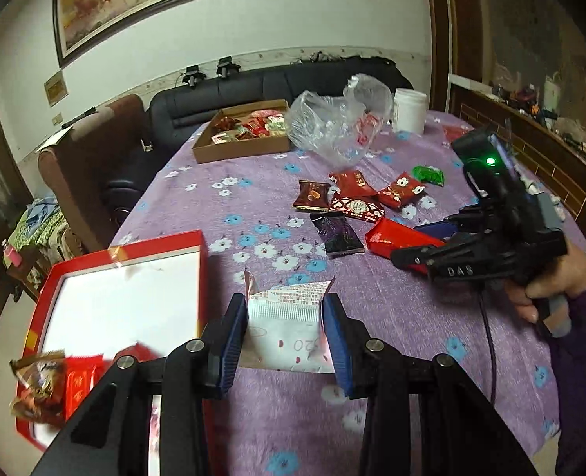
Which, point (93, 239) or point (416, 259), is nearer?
point (416, 259)

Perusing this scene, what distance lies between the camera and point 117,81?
1.21 m

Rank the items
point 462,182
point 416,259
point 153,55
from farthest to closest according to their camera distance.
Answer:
point 153,55, point 462,182, point 416,259

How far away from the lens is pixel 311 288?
126 mm

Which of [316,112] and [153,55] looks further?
[153,55]

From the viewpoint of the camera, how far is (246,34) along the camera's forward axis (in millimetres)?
1200

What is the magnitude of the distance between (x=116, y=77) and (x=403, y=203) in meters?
2.14

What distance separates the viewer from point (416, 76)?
145.0 cm

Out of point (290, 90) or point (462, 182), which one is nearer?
point (462, 182)

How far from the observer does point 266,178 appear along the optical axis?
391 mm

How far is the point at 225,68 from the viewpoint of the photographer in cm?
125.1

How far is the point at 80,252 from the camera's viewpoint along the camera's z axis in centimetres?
103.5

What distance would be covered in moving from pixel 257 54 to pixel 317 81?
48.6cm

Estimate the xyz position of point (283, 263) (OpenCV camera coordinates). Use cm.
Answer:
(-1.0, 2.7, 25.8)

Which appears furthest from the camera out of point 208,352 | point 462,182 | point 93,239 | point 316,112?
point 93,239

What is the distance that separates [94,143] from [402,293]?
151.5cm

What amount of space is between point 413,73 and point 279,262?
2040mm

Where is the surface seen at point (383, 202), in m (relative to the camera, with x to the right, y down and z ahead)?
(0.126, -0.049, 0.317)

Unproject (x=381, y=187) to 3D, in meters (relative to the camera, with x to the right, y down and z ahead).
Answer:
(0.133, -0.075, 0.342)

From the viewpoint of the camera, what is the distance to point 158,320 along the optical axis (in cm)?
20.1

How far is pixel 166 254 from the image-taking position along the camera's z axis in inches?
10.12

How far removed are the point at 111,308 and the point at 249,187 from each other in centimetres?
26.9

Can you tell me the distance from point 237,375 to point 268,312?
0.321 ft
